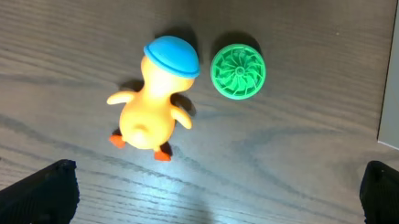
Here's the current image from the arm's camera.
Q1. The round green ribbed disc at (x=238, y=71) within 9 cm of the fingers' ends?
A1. Nope

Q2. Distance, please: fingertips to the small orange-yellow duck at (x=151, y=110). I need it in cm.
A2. 17.3 cm

